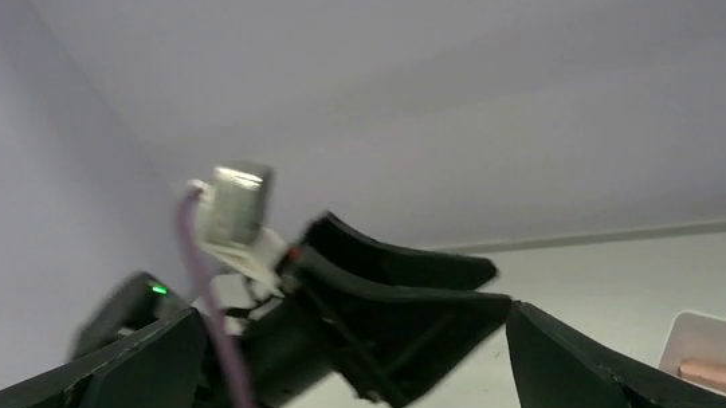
(1) my fingertips and the white divided container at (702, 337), less than 6 inches apart?
Solution: No.
